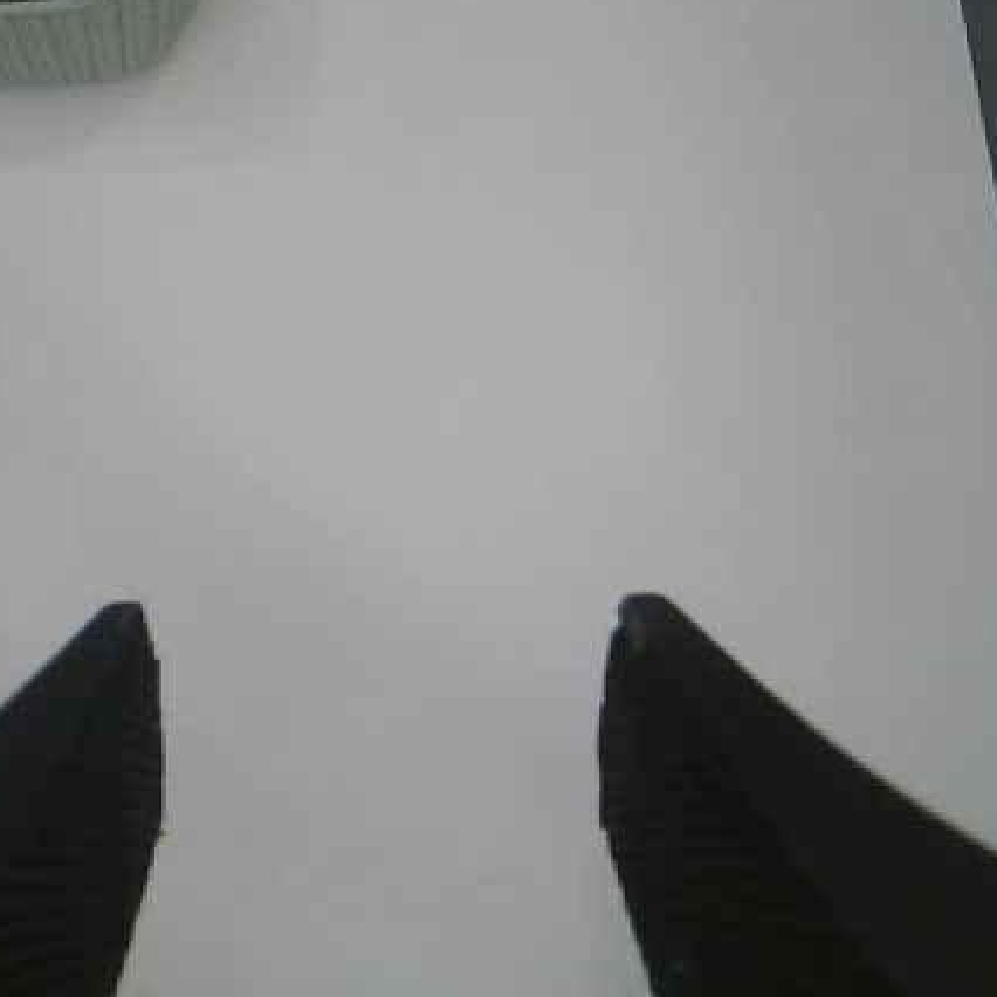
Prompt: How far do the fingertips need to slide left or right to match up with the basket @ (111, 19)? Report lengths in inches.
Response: Left: 3.2 inches

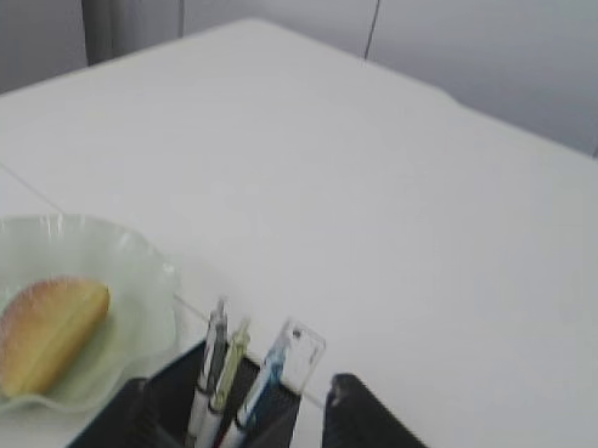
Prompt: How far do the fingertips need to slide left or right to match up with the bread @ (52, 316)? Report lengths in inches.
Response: Left: 5.2 inches

